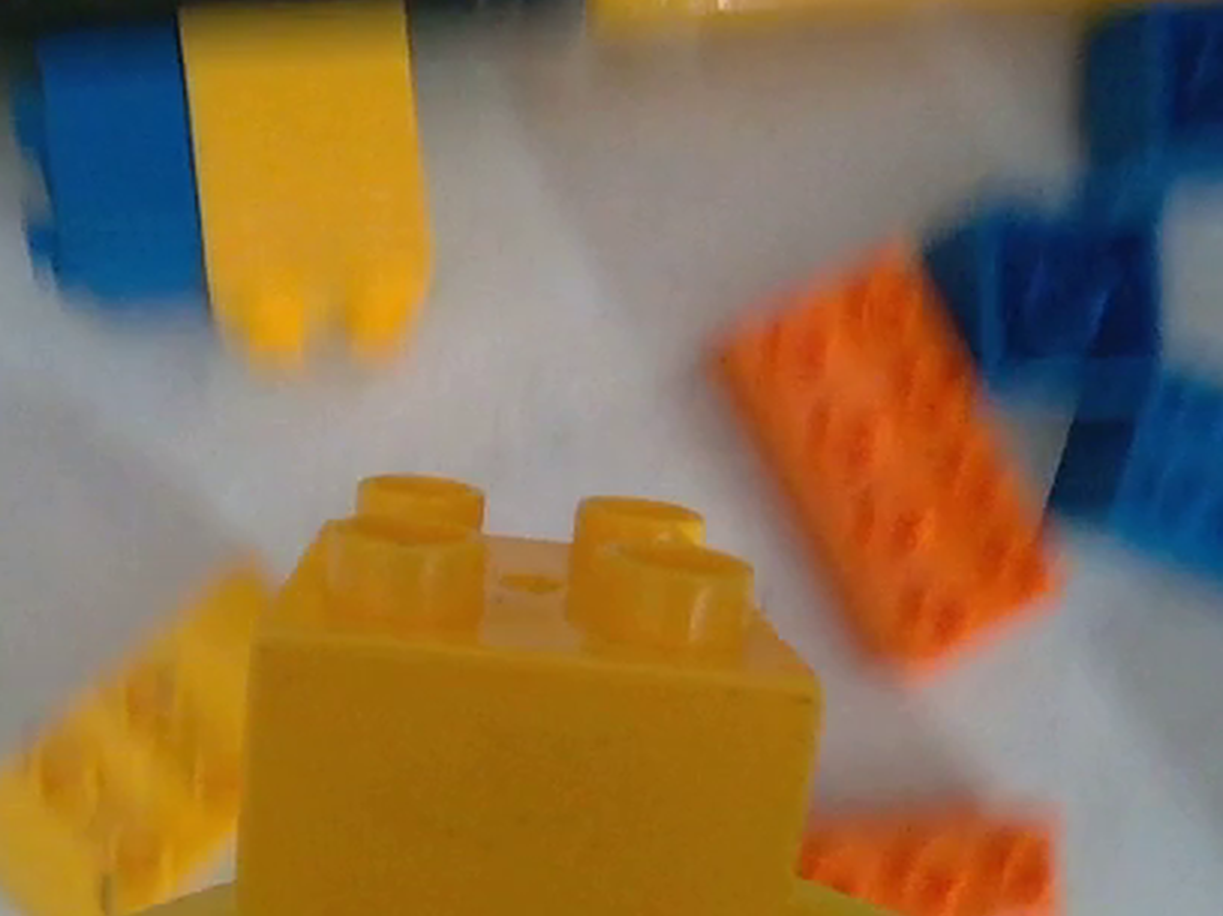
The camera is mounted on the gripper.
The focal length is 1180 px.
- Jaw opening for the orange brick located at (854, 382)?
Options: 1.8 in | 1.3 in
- 1.3 in
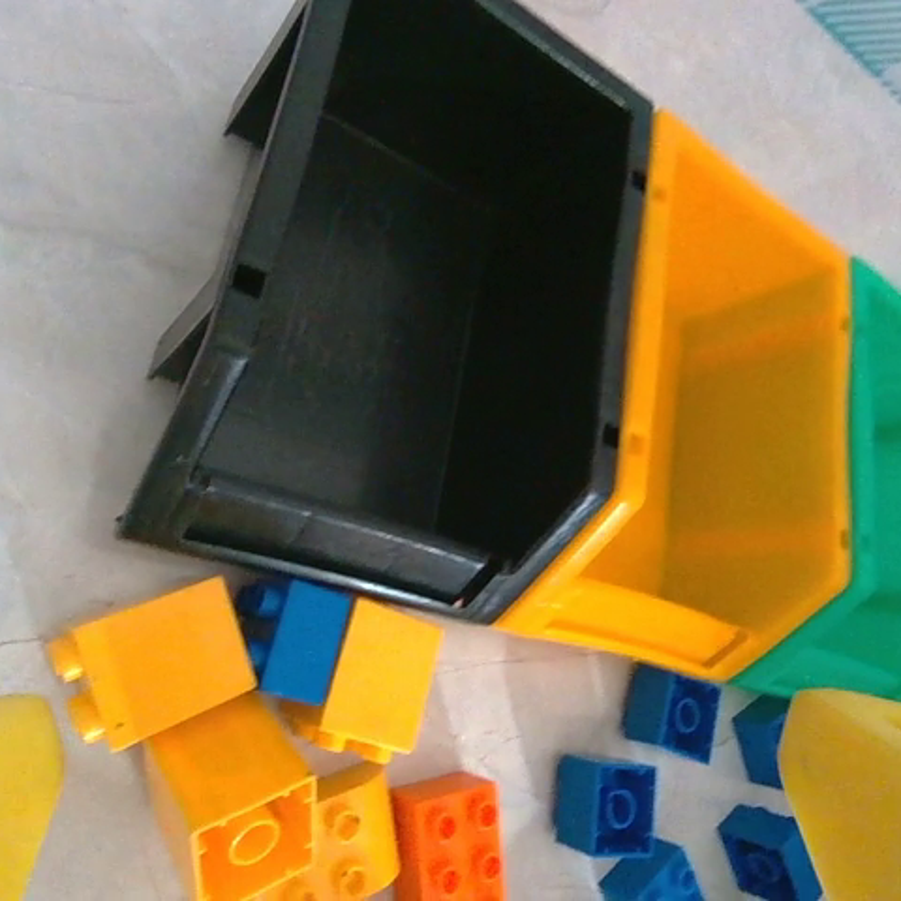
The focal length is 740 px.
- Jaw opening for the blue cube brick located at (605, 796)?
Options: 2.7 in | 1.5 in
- 1.5 in
